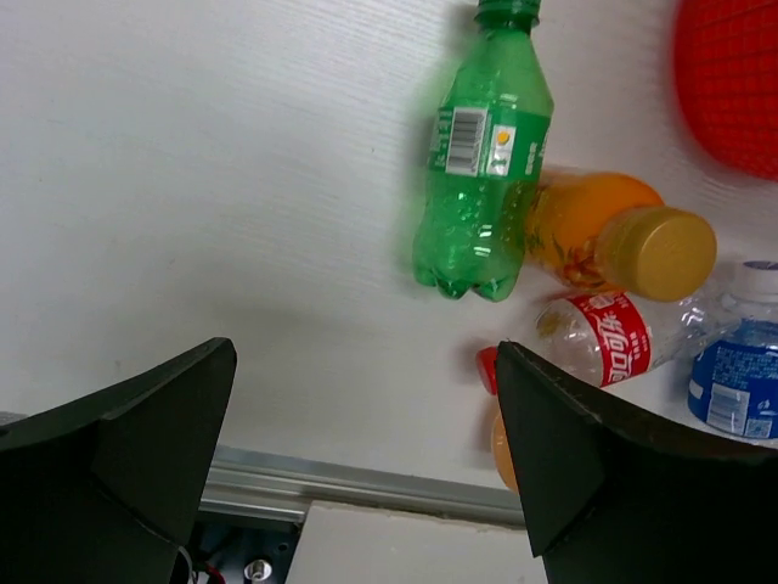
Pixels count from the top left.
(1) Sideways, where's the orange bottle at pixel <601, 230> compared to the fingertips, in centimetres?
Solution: Right: 10.8 centimetres.
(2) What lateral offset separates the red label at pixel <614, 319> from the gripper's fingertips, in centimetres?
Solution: Right: 14.2 centimetres.
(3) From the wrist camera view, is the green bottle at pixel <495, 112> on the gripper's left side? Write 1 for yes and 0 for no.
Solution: 0
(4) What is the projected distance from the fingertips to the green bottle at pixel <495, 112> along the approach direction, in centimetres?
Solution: ~12.7 centimetres.
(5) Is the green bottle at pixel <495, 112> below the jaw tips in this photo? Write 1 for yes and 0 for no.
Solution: 0.
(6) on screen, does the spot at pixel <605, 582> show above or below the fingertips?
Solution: Below.
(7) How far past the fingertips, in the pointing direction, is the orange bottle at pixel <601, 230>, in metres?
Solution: ~0.082 metres.
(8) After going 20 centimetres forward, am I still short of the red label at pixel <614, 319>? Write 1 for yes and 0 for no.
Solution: 0
